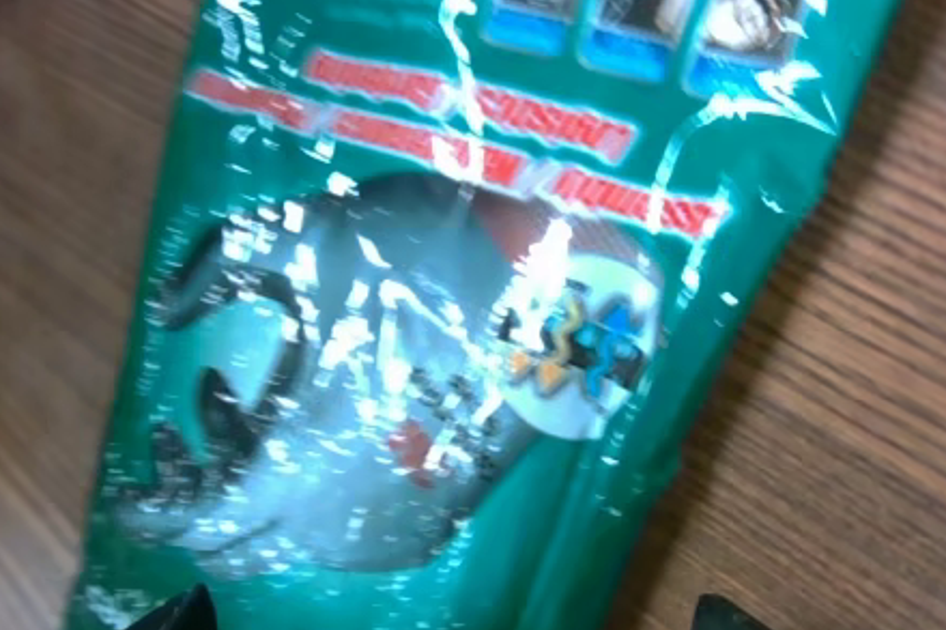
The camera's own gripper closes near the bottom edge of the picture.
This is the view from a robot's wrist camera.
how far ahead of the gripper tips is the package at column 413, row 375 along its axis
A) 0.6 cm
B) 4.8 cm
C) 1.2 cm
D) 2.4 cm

B

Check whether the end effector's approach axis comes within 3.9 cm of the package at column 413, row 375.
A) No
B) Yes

B

